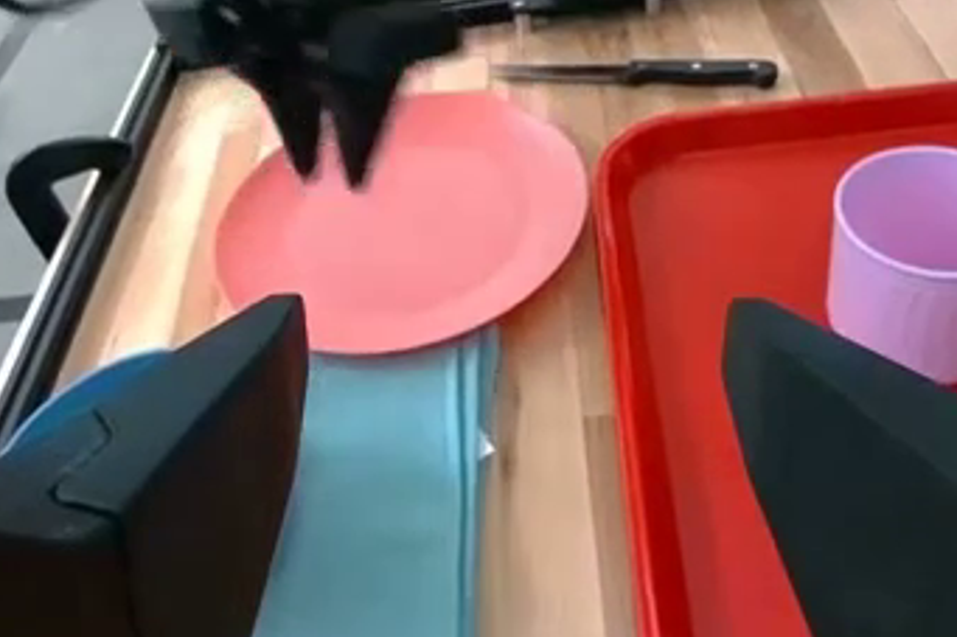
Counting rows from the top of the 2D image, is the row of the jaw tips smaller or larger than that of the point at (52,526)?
smaller
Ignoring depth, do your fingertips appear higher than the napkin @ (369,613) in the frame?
yes
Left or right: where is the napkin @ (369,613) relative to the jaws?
left
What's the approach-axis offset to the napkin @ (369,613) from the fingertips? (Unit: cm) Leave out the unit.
22.9
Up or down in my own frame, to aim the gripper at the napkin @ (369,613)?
down
